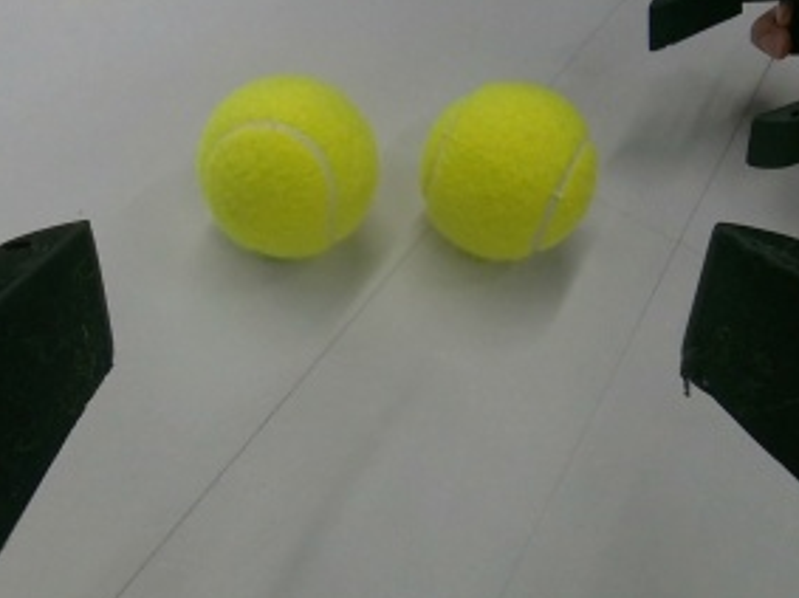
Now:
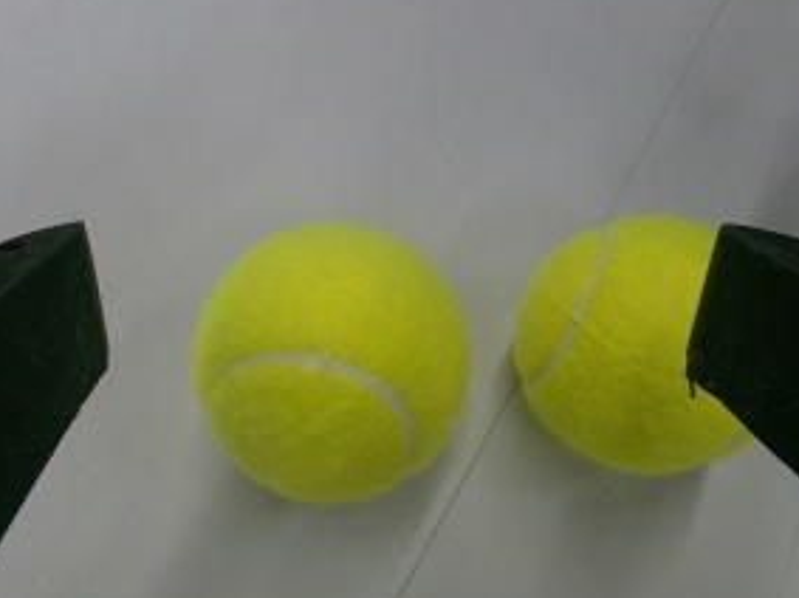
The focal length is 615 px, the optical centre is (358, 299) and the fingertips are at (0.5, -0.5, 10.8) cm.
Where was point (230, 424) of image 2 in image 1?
[216, 175]
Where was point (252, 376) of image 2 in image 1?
[233, 138]
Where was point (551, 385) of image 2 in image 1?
[436, 186]
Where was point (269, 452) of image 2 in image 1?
[240, 187]
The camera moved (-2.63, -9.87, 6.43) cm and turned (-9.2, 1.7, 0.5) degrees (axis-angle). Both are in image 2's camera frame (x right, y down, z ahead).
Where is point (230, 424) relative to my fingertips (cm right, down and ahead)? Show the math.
Match in image 1: (216, 175)
Lens distortion: small
Without the rotation = (216, 175) rotated by (9.2, -1.7, -0.5) degrees = (188, 68)
Shift in y = 68 - 424 = -356 px
Pixels from centre = 68 - 299 = -231 px
Depth = (focal length × move down - pixels from centre × move ahead) / shift = (615 × (-9.87) - (-231) × 6.43) / (-356) = (-6070.05 - (-1485.33)) / (-356) = -4584.72 / (-356) = 12.9 cm
Right of the camera = (x - centre x) × depth / focal length = (230 - 358) × 12.9 / 615 = -2.7 cm
Down from the camera = (y - centre y) × depth / focal length = (424 - 299) × 12.9 / 615 = 2.6 cm
Offset = (right, down, depth) - fingertips = (-2.7, 2.6, 12.9) - (0.5, -0.5, 10.8) = (-3.2, 3.1, 2.1) cm
Is that point where the fingertips would close? no
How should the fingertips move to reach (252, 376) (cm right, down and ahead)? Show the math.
Match in image 1: (233, 138)
Lens distortion: small
Without the rotation = (233, 138) rotated by (9.2, -1.7, -0.5) degrees = (204, 27)
Shift in y = 27 - 376 = -349 px
Pixels from centre = 27 - 299 = -272 px
Depth = (focal length × move down - pixels from centre × move ahead) / shift = (615 × (-9.87) - (-272) × 6.43) / (-349) = (-6070.05 - (-1748.96)) / (-349) = -4321.09 / (-349) = 12.4 cm
Right of the camera = (x - centre x) × depth / focal length = (252 - 358) × 12.4 / 615 = -2.1 cm
Down from the camera = (y - centre y) × depth / focal length = (376 - 299) × 12.4 / 615 = 1.6 cm
Offset = (right, down, depth) - fingertips = (-2.1, 1.6, 12.4) - (0.5, -0.5, 10.8) = (-2.6, 2.1, 1.6) cm
Is that point where the fingertips would close? no
